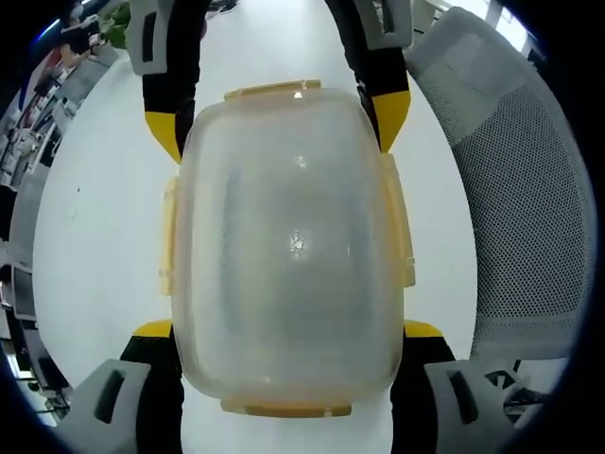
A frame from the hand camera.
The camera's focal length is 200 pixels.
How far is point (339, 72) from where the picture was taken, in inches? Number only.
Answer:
7.7
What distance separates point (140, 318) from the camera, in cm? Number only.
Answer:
15.0
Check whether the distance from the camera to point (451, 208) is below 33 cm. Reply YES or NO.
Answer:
YES
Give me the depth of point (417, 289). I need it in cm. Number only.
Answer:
13.9
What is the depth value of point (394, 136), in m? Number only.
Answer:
0.094
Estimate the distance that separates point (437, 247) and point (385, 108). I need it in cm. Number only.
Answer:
12.9
